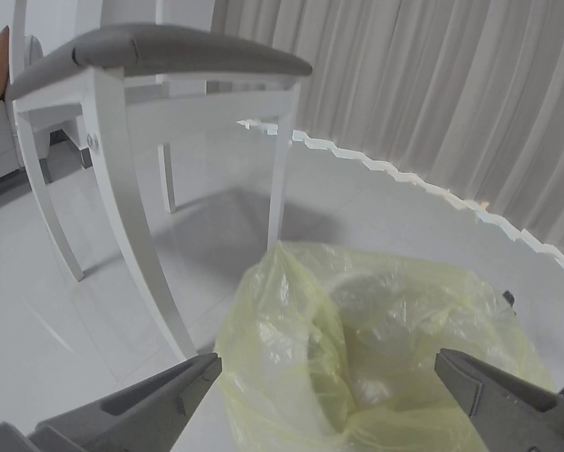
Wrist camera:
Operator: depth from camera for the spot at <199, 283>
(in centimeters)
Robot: 51.6 cm.
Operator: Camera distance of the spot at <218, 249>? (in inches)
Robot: 24.1 in.
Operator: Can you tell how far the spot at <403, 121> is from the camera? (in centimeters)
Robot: 117.7 cm.
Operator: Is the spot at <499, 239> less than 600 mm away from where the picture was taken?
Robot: No.
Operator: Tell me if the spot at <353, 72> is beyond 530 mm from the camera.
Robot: Yes.
